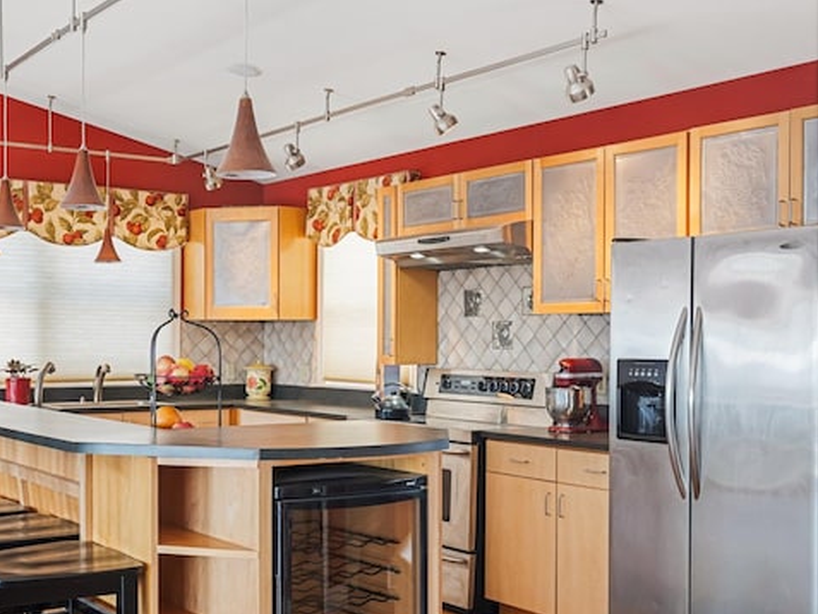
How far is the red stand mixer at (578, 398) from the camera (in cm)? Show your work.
Opposite edges: (575, 356), (575, 432)
Real size ≈ 36.3 cm
Size in the image = 432 - 356 = 76 px
Focal length ≈ 1090 px
Distance = focal length × real size / size in the image = 1090 × 36.3 / 76 = 520.6 cm
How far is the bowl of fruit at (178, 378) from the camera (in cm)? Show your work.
Opposite edges: (143, 375), (210, 386)
Real size ≈ 32.1 cm
Size in the image = √((210 - 143)² + (386 - 375)²) = 68 px
Distance = focal length × real size / size in the image = 1090 × 32.1 / 68 = 514.5 cm
